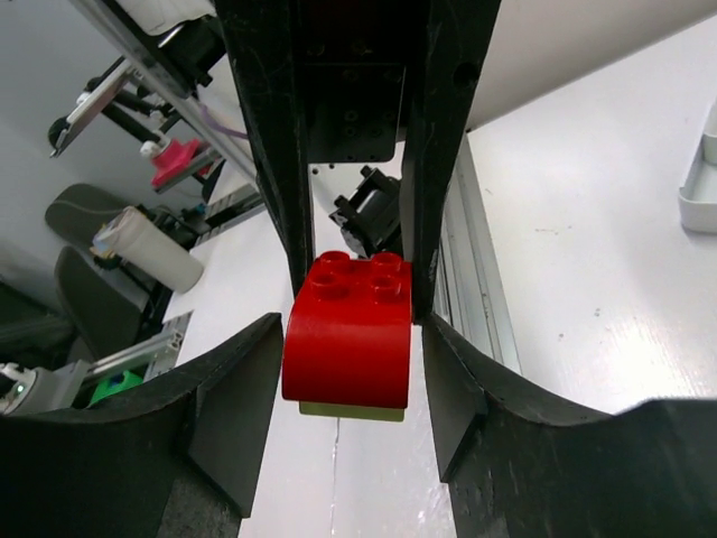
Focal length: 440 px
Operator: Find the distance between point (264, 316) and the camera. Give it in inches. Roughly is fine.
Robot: Estimated at 5 in.
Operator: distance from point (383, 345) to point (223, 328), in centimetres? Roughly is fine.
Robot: About 70 cm apart.
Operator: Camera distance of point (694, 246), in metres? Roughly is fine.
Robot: Looks like 0.41 m.
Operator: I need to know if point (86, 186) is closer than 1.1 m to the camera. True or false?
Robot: false
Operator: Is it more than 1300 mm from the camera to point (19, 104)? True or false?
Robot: true
